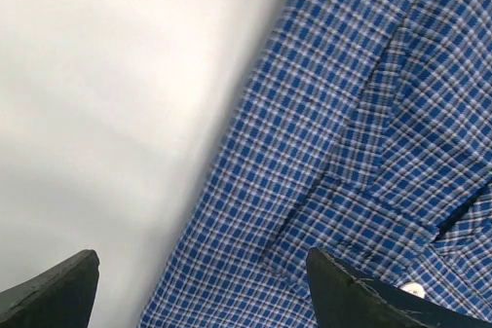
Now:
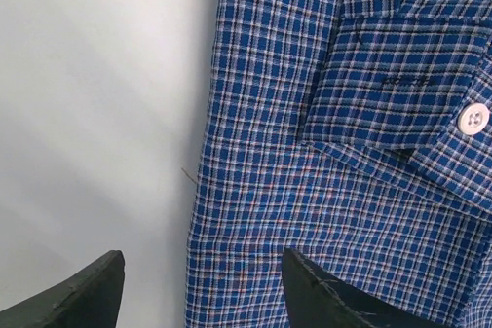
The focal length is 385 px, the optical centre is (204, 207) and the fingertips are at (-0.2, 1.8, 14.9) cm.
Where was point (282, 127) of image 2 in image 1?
[249, 246]
